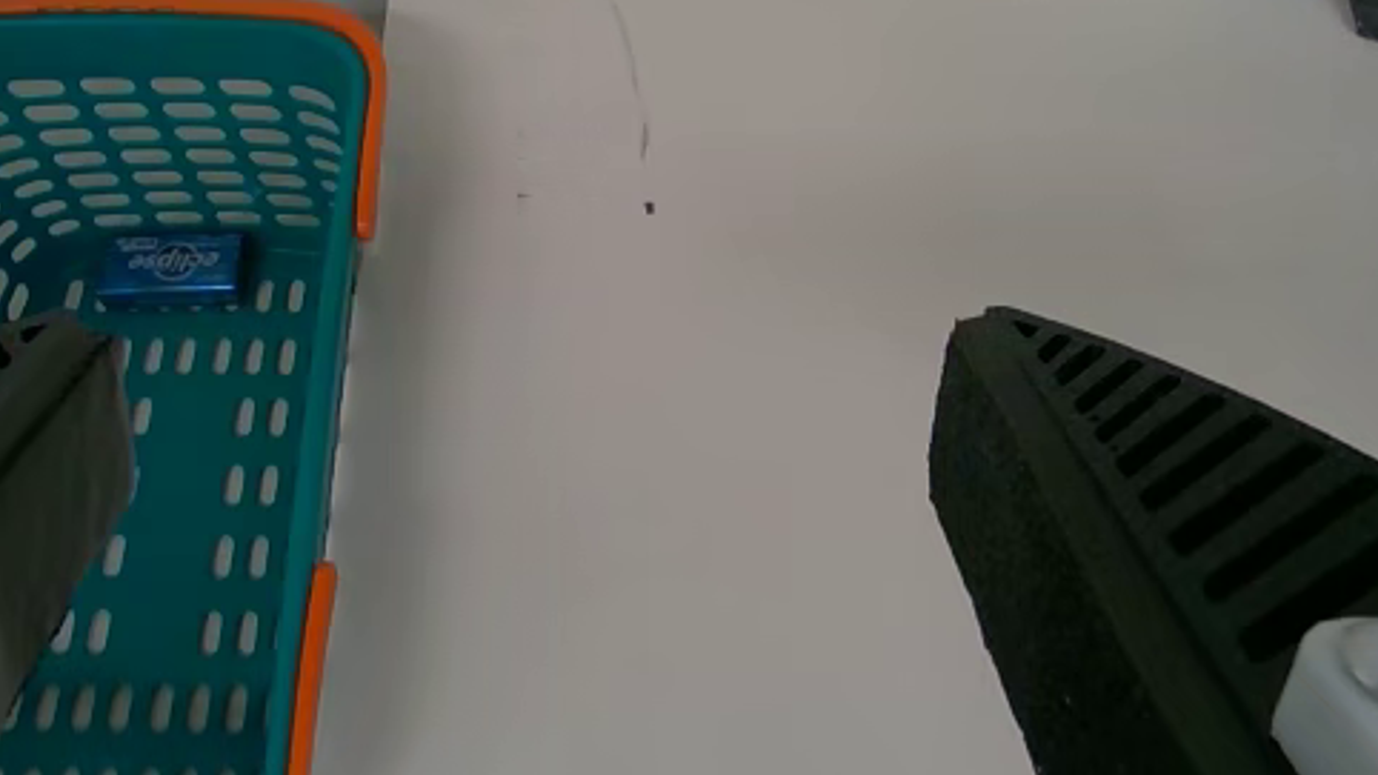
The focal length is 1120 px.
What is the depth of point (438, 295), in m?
0.480
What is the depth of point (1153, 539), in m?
0.080
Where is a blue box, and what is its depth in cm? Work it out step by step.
Location: (147, 273)
Endpoints: (104, 268), (241, 268)
Size in the image = 241 - 104 = 137 px
Actual size ~ 7.8 cm
Distance = focal length * actual size / size in the image = 1120 * 7.8 / 137 = 63.8 cm
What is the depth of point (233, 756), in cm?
52.5
